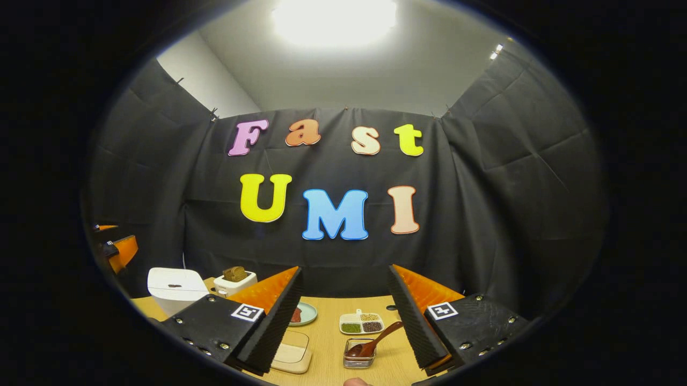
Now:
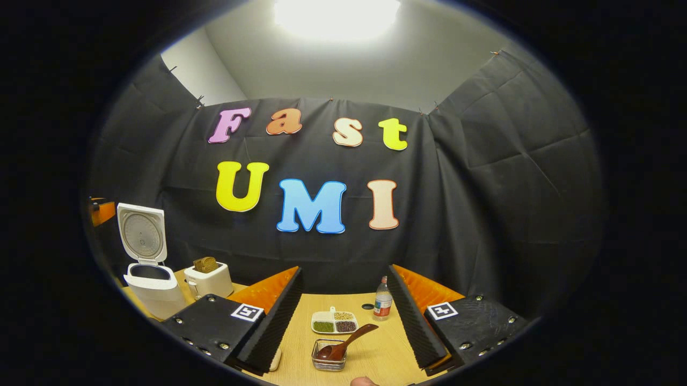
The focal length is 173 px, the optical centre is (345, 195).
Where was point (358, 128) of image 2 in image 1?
[375, 136]
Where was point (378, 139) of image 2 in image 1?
[395, 146]
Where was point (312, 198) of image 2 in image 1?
[336, 207]
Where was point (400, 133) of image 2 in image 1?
[416, 138]
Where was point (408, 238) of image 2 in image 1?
[428, 241]
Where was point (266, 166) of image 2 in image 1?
[289, 177]
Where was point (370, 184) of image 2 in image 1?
[390, 191]
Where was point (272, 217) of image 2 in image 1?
[297, 227]
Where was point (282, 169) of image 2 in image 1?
[305, 180]
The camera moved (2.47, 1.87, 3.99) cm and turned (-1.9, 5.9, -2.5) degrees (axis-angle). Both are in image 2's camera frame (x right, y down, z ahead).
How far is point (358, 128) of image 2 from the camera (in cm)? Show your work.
Same point in image 1: (375, 136)
Lens distortion: too large to triangulate
Depth ≈ 107.3 cm
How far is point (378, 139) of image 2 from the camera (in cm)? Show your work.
Same point in image 1: (395, 146)
Lens distortion: too large to triangulate
Depth ≈ 108.2 cm
